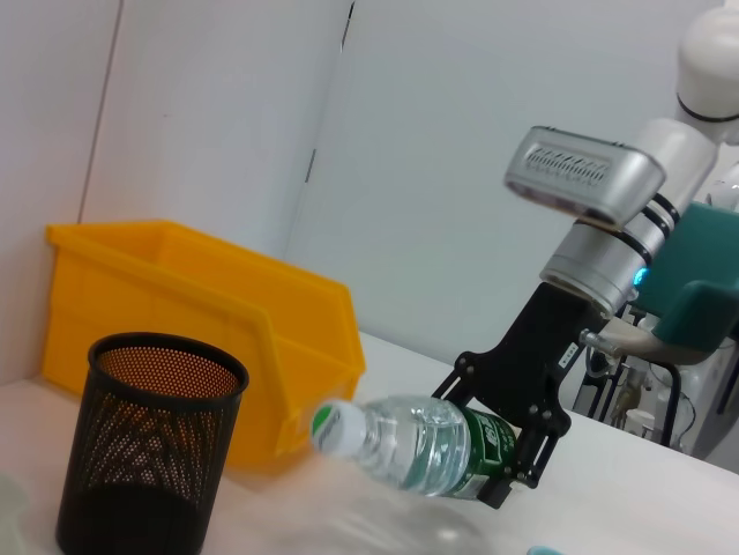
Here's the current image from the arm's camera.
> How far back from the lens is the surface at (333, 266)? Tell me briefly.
Around 36.1 inches.
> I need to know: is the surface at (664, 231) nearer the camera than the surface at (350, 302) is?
Yes
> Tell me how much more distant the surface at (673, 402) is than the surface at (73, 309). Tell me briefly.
It's 41.5 inches farther away.
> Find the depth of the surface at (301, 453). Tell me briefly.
I'd say 21.1 inches.
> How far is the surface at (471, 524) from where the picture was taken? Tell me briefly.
I'd estimate 19.9 inches.
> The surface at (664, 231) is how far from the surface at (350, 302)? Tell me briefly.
That's roughly 9.5 inches.
